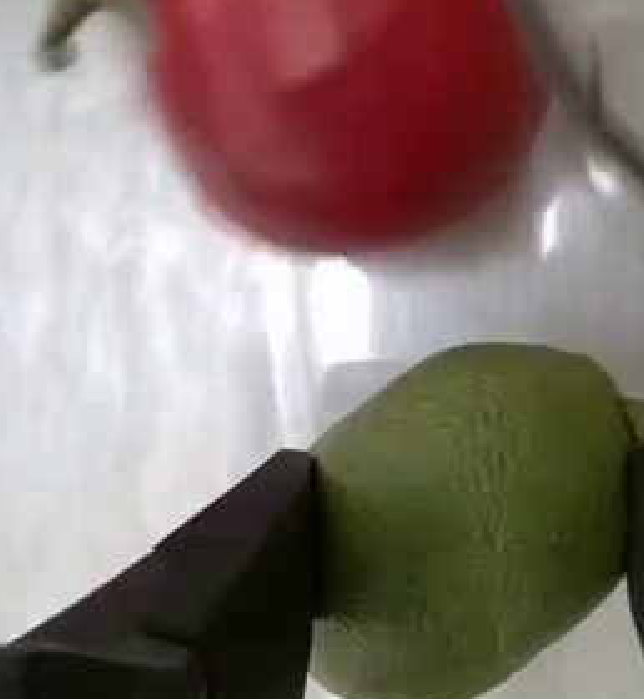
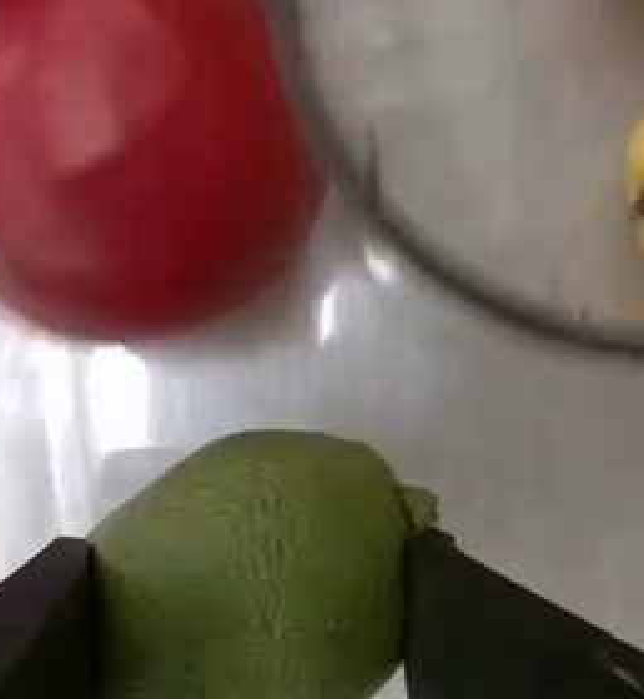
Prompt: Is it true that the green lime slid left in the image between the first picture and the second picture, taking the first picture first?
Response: Yes.

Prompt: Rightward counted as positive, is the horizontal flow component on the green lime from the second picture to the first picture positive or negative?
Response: Positive.

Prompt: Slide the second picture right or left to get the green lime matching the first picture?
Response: Right.

